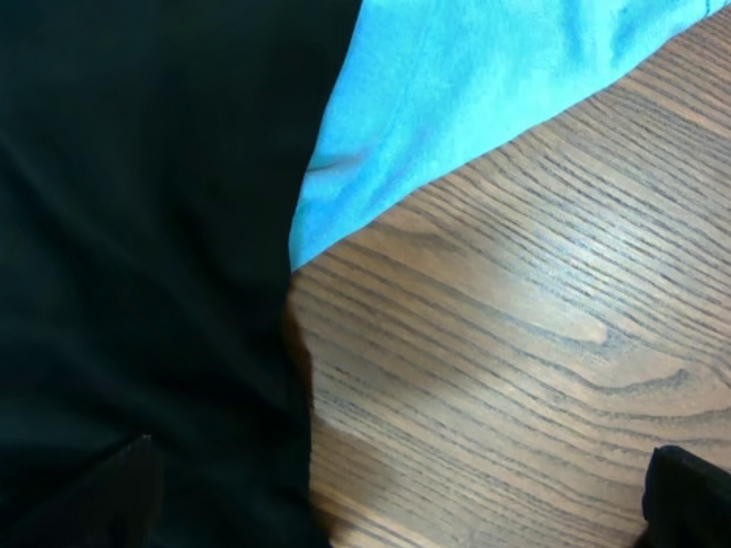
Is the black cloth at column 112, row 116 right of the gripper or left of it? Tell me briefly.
Left, as far as I can tell.

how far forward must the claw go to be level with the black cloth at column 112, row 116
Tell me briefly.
Estimated 12.9 cm.

